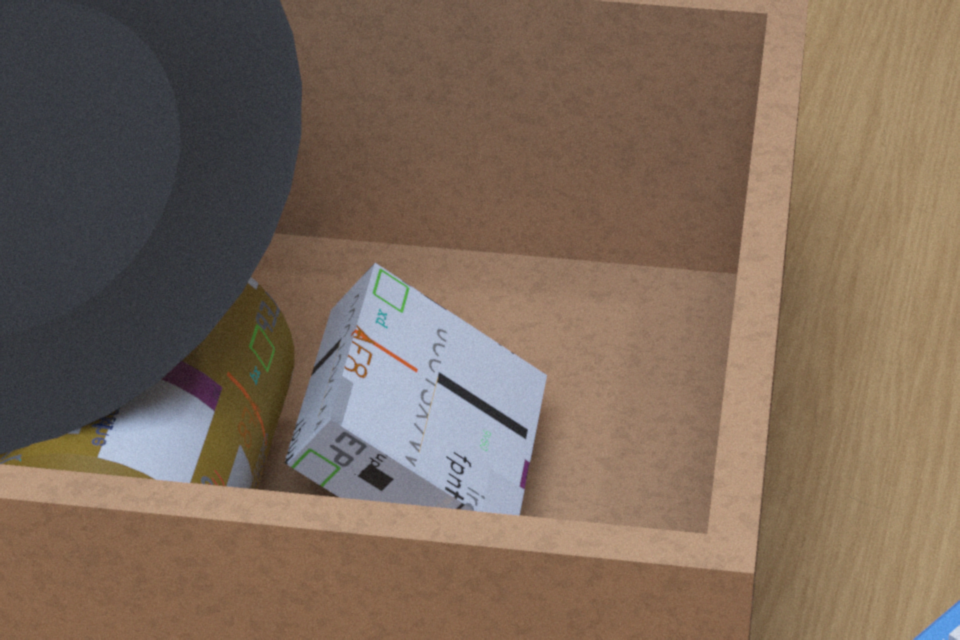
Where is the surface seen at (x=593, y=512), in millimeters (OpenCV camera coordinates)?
(39, 66, 925)

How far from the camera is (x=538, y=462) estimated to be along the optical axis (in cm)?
94.5

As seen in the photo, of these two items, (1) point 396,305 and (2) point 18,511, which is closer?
(2) point 18,511

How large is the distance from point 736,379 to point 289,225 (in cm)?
29.5

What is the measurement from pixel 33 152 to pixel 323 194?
178mm

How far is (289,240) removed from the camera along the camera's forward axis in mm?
1046

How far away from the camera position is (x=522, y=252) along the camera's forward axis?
3.406 feet

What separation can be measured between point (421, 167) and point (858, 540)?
0.740ft

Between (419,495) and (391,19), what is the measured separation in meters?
0.196

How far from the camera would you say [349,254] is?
3.410ft

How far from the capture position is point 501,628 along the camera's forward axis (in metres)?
0.760

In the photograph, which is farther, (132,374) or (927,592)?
(927,592)

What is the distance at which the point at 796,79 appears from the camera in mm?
923

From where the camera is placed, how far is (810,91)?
1133 millimetres

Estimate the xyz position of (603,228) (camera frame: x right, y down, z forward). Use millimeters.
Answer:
(47, -35, 1025)

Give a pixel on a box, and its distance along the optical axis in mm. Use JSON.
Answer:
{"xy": [415, 405], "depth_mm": 893}

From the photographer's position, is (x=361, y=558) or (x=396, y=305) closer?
(x=361, y=558)

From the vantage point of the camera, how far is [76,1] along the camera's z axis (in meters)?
0.895
